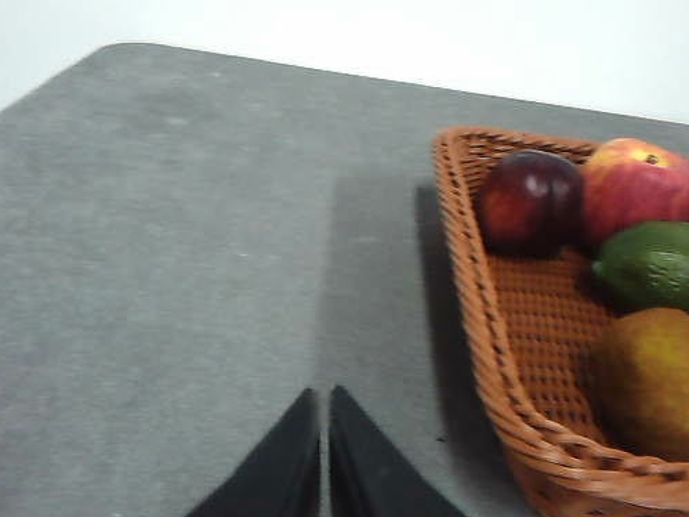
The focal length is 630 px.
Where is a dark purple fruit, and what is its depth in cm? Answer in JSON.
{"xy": [530, 202], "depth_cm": 36.4}
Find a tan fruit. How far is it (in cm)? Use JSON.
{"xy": [677, 386], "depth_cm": 24.4}
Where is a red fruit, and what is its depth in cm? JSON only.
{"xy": [641, 185], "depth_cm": 36.3}
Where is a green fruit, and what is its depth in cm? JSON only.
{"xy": [673, 266], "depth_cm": 32.5}
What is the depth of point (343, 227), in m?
0.419
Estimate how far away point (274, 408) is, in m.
0.276
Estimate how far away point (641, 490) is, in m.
0.194
